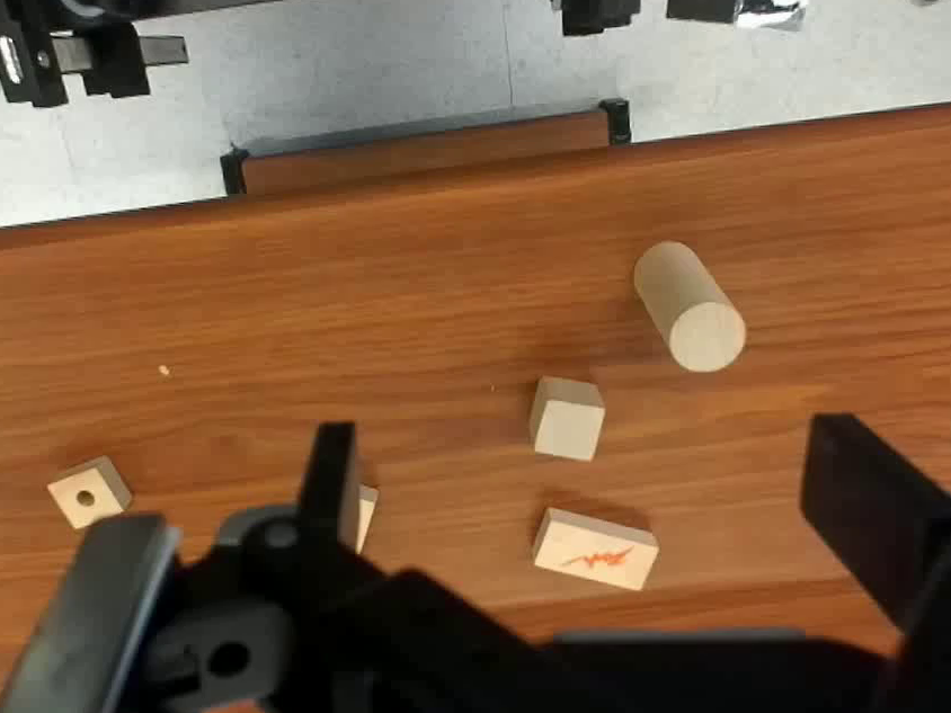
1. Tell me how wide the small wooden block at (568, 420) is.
3.5 cm
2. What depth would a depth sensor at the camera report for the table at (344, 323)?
40.8 cm
